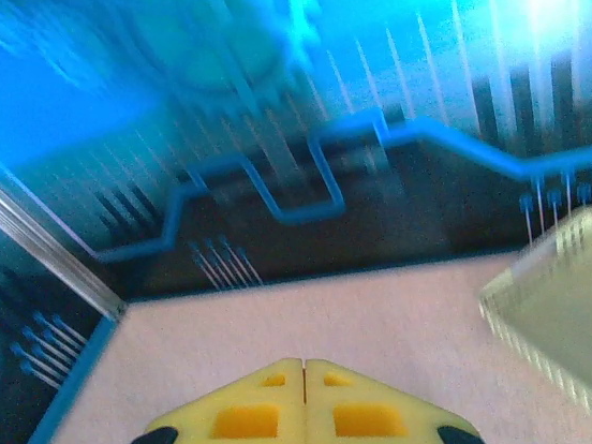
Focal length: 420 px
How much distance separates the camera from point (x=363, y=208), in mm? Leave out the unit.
683
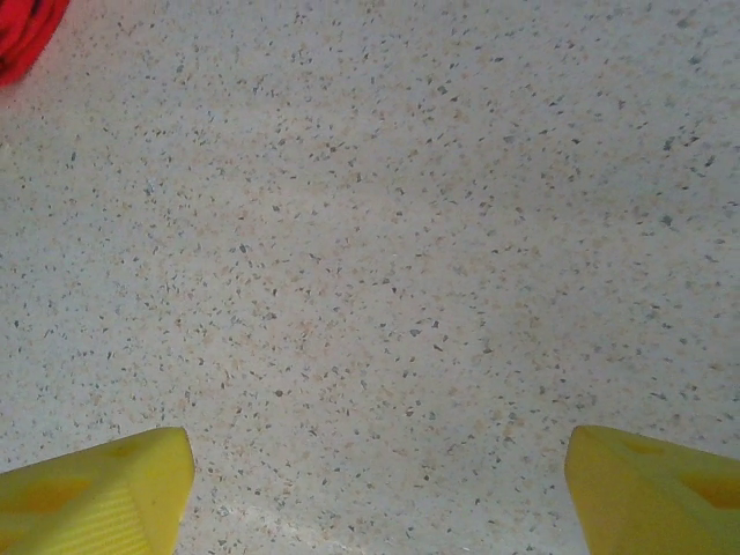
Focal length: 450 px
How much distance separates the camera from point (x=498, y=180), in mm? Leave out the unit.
198
